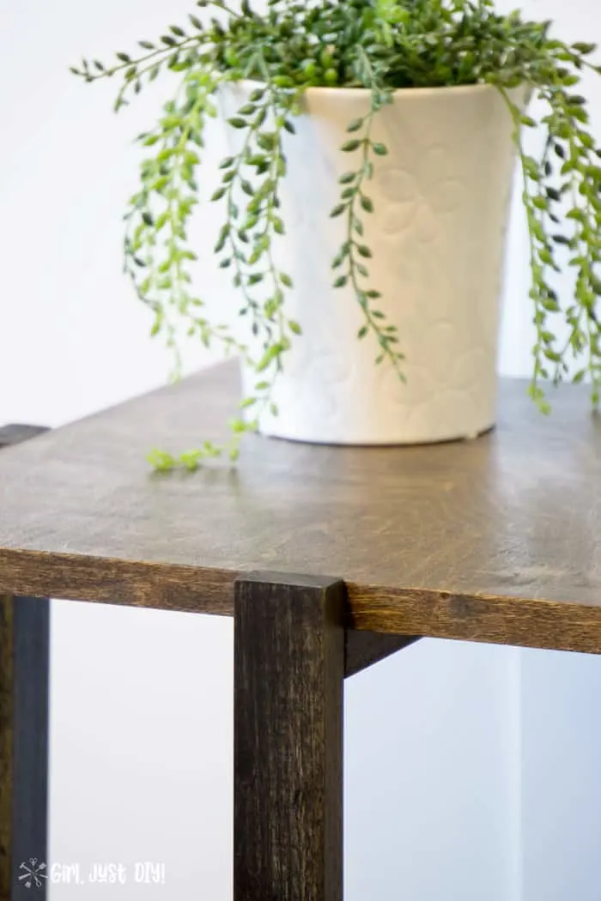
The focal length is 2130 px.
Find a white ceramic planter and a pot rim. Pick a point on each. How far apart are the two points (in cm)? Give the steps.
White ceramic planter: pixel (405, 268), depth ≈ 92.0 cm
Pot rim: pixel (396, 92), depth ≈ 89.4 cm
Difference across the image ≈ 7.2 cm
Depth difference = 92.0 - 89.4 = 2.6 cm
Total distance = sqrt(difference across the image^2 + depth difference^2) = sqrt(7.2^2 + 2.6^2) = 7.7 cm
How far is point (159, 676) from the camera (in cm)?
136.1
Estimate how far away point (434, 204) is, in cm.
91.7
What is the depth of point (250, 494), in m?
0.862
